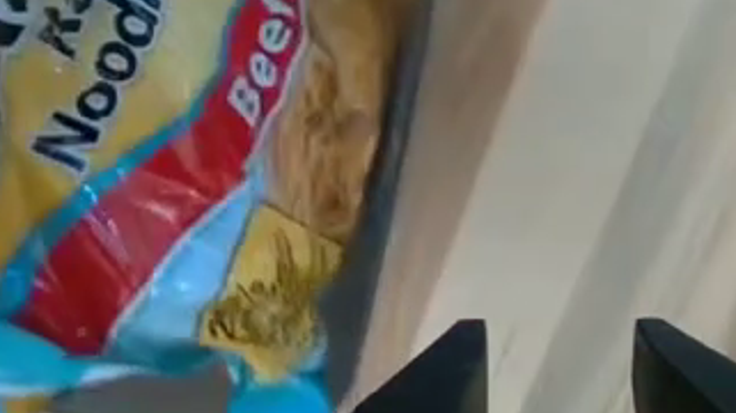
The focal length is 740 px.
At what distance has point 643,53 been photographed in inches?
8.52

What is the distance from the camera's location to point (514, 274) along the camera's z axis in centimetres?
24.2

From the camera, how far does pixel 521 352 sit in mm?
250

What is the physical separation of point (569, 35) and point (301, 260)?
0.349 feet

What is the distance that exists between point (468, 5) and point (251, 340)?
114 mm

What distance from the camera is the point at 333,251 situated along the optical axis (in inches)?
7.22

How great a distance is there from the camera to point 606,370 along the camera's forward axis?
9.80 inches

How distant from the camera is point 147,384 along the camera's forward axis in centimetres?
17.6

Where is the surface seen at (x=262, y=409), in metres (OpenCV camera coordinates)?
(-0.024, 0.048, 0.180)

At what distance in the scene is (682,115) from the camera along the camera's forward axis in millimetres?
220

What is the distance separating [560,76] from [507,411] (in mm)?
119

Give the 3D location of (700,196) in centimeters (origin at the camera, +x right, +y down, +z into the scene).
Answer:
(10.8, -0.3, 22.7)

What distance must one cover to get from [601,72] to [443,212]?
0.07 m

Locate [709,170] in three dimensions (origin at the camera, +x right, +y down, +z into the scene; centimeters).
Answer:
(10.9, -1.2, 22.4)

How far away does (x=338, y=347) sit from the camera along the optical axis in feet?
0.62

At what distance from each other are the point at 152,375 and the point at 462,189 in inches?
4.25

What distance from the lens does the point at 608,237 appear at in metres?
0.23
